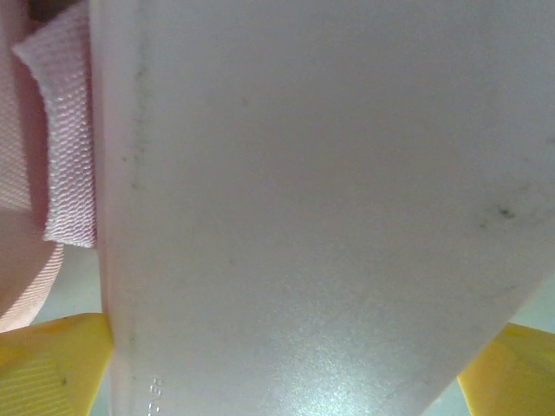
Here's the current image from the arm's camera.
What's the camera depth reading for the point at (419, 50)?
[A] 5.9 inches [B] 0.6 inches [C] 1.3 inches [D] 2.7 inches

[D] 2.7 inches

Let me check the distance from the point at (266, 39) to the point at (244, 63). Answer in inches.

0.3 inches

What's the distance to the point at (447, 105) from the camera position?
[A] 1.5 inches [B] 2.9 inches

[B] 2.9 inches

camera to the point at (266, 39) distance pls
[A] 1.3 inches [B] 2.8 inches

[B] 2.8 inches

